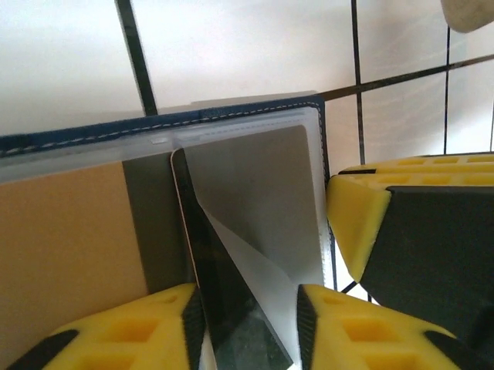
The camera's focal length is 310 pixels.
fingertip move to the holder located at <231, 114> (inches; use signs: + is left and up and forward) = +0.2, +1.9, +1.2
